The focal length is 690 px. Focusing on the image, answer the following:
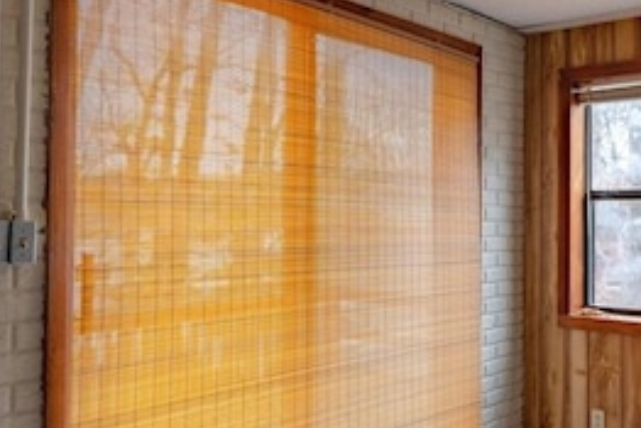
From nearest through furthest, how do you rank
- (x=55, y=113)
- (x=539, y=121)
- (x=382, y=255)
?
(x=55, y=113)
(x=382, y=255)
(x=539, y=121)

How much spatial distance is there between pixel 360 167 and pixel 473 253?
856 mm

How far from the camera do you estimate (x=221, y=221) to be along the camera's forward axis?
2425 mm

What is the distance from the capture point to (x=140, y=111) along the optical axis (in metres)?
2.26

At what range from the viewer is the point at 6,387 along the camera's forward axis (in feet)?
6.70

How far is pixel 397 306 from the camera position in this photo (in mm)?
2991

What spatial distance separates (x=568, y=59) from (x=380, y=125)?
1201mm

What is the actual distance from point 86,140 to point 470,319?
6.35ft

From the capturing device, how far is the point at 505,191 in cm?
349

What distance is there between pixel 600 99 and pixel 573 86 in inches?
6.1

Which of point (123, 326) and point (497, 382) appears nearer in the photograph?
point (123, 326)

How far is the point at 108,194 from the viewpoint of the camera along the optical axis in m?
2.21

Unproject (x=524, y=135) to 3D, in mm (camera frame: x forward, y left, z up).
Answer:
(3565, -1116, 427)

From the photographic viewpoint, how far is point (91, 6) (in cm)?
219

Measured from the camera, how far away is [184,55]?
234 cm

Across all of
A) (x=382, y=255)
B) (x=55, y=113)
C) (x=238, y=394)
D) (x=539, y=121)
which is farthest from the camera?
(x=539, y=121)

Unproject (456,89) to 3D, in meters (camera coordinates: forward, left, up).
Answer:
(3.22, -0.66, 0.60)

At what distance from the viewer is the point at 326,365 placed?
107 inches

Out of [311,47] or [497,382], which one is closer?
[311,47]

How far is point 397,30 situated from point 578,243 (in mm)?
1426

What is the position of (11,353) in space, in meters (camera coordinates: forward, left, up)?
(2.05, 0.76, -0.36)

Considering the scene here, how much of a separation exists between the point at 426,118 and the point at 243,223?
1066 mm
